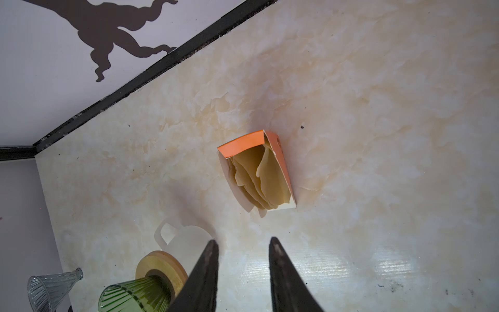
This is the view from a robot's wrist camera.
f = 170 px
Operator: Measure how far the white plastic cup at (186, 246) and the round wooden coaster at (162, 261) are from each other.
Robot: I get 4.3 inches.
